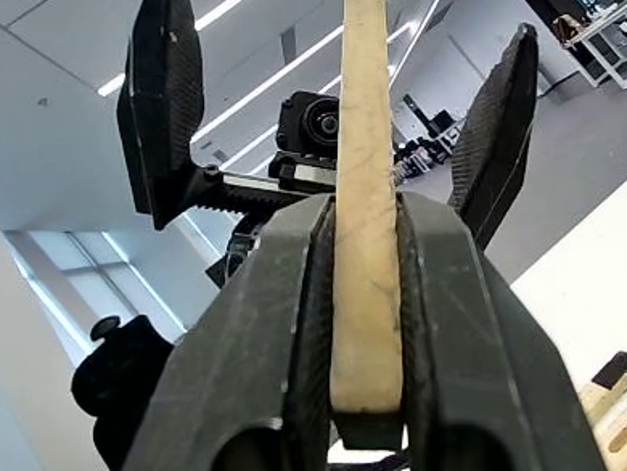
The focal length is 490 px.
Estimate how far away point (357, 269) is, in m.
0.083
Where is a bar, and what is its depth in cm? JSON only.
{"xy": [362, 116], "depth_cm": 10.5}
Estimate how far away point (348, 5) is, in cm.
12.4
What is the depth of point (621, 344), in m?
0.425
